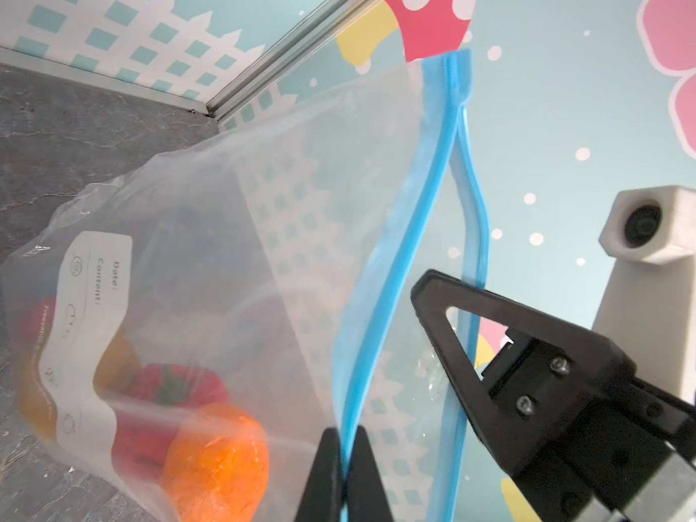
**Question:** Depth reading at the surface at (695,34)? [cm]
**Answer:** 40.2

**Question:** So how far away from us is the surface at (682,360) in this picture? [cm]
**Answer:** 13.9

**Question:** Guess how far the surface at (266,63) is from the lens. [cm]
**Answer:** 60.2

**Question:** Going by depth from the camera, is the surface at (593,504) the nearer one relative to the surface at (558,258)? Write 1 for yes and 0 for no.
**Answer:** 1

